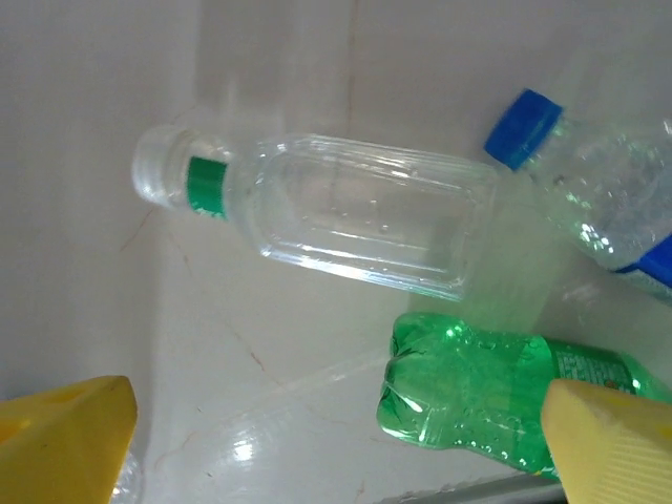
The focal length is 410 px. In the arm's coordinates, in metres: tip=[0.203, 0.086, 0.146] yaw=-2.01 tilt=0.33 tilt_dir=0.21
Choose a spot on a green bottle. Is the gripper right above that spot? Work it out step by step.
Green bottle: at (494, 404)
Where the gripper would land: (380, 289)
Gap right in the picture ≈ 0.049 m
Gap up in the picture ≈ -0.046 m
Picture right, in the arm's axes = (cos(yaw), sin(yaw)) = (cos(-2.01), sin(-2.01)) = (-0.425, -0.905)
Picture up, in the arm's axes = (-sin(yaw), cos(yaw)) = (0.905, -0.425)
Move = gap right · picture right + gap up · picture up = 0.049 · (-0.425, -0.905) + (-0.046) · (0.905, -0.425) = (-0.062, -0.025) m
Goal = tip + move = (0.203, 0.086) + (-0.062, -0.025) = (0.141, 0.061) m
Distance to move = √((-0.062)² + (-0.025)²) = 0.067 m
Lined up (within 0.02 m)? 0.067 ≥ 0.02, so no
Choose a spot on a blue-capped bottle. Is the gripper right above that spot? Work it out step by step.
Blue-capped bottle: at (588, 179)
Where the gripper would land: (380, 289)
Gap right in the picture ≈ 0.077 m
Gap up in the picture ≈ 0.048 m
Picture right, in the arm's axes = (cos(yaw), sin(yaw)) = (cos(-2.01), sin(-2.01)) = (-0.425, -0.905)
Picture up, in the arm's axes = (-sin(yaw), cos(yaw)) = (0.905, -0.425)
Move = gap right · picture right + gap up · picture up = 0.077 · (-0.425, -0.905) + 0.048 · (0.905, -0.425) = (0.011, -0.090) m
Goal = tip + move = (0.203, 0.086) + (0.011, -0.090) = (0.214, -0.004) m
Distance to move = √(0.011² + (-0.090)²) = 0.091 m
Lined up (within 0.02 m)? 0.091 ≥ 0.02, so no
